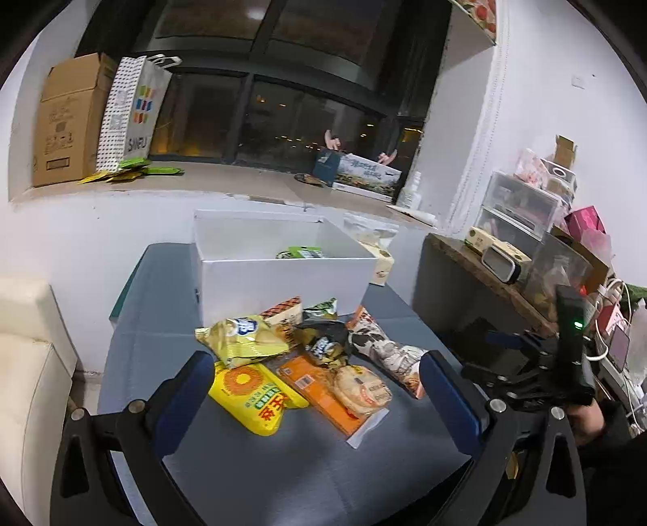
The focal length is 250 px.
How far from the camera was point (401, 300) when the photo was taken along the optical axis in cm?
55.6

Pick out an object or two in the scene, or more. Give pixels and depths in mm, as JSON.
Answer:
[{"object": "blue tabletop", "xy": [283, 465], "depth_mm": 197}, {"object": "yellow packet", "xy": [259, 399], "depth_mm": 237}, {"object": "white box", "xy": [279, 263], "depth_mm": 315}]

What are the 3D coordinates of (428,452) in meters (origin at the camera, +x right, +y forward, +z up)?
(0.138, 0.235, -0.218)

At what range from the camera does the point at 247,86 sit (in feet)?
2.471

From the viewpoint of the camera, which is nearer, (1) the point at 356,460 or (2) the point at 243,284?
(1) the point at 356,460

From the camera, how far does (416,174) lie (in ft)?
2.892

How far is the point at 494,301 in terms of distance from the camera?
3.690ft

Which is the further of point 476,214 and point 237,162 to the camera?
point 237,162

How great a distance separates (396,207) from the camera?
0.892 metres

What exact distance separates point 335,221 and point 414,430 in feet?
1.719

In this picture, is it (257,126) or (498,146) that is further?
(257,126)

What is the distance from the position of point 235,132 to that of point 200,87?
0.898 feet

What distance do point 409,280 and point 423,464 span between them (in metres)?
0.740

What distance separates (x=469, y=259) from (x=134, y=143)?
1158 millimetres

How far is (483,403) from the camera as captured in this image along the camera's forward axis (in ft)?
0.214

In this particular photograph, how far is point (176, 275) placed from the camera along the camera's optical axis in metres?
0.410

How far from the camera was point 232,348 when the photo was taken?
10.02 inches

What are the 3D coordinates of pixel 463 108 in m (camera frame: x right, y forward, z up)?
(0.550, 0.655, 0.650)
